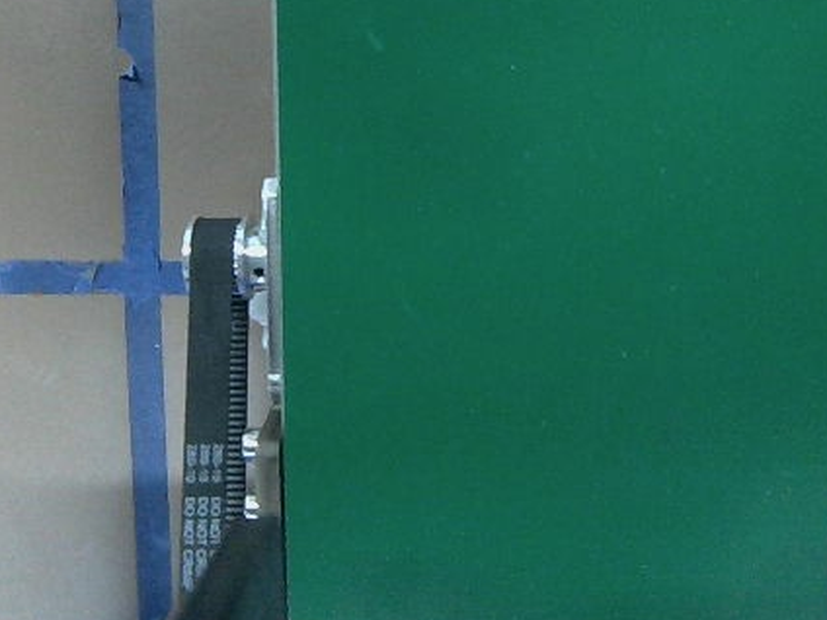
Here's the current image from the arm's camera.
Query: lateral offset of the belt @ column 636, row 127 from the gripper fingers? Reply in plain English.
Result: Measured left/right from the fingertips, the belt sits 0.020 m to the right.
Query: Up or down, going by the wrist camera, to point the end effector at the belt? Reply in plain English.
Result: For the fingers to point right at the belt, the wrist-cam view says move up.
